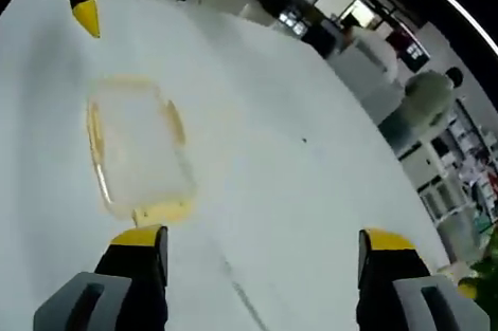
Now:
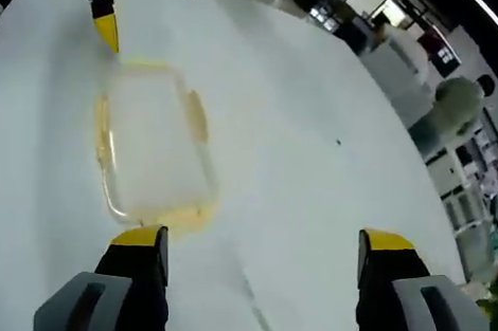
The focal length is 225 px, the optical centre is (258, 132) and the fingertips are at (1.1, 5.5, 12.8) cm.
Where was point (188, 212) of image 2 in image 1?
[171, 204]
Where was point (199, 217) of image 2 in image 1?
[182, 208]
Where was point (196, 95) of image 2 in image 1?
[172, 104]
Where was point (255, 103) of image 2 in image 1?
[226, 109]
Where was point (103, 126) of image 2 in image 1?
[97, 134]
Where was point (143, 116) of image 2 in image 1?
[128, 124]
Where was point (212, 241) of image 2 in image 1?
[195, 230]
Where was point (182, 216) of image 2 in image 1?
[167, 208]
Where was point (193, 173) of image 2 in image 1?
[174, 172]
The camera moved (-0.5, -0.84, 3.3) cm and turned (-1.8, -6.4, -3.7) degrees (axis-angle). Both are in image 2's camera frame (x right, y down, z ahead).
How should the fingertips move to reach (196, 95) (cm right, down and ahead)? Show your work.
Match in image 1: (172, 104)
Lens distortion: small
Corrected for the turn = (172, 104) rotated by (1.8, 6.4, 3.7) degrees = (202, 93)
Shift in x = 202 - 196 = 6 px, too small to triangulate
Estimated depth ≈ 22.4 cm
Right of the camera ≈ -6.4 cm
Down from the camera ≈ -3.8 cm
Offset = (right, down, depth) - fingertips = (-6.4, -3.8, 22.4) - (1.1, 5.5, 12.8) = (-7.5, -9.3, 9.6) cm
Between the fingers? no
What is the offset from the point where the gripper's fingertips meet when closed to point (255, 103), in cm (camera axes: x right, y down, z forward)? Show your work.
Match in image 1: (226, 109)
Lens distortion: small
Corrected for the turn = (226, 109) rotated by (1.8, 6.4, 3.7) degrees = (253, 101)
Shift in x = 253 - 255 = -2 px, too small to triangulate
Estimated depth ≈ 32.3 cm
Right of the camera = (x - centre x) · depth / focal length = (255 - 258) · 32.3 / 225 = -0.4 cm
Down from the camera = (y - centre y) · depth / focal length = (103 - 132) · 32.3 / 225 = -4.2 cm
Offset = (right, down, depth) - fingertips = (-0.4, -4.2, 32.3) - (1.1, 5.5, 12.8) = (-1.5, -9.7, 19.5) cm
Between the fingers? no
